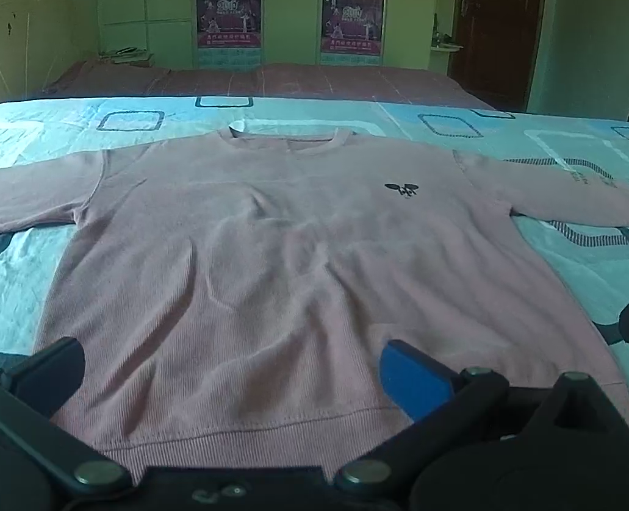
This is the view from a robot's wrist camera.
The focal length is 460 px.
Between the spot at pixel x=145, y=71 and the spot at pixel x=226, y=227, which is nearer the lens? Answer: the spot at pixel x=226, y=227
What's the depth of the spot at pixel x=294, y=414 in this frame? [centimeters] Answer: around 27.8 cm
depth check: the spot at pixel x=513, y=306 beyond the spot at pixel x=545, y=248? Answer: no
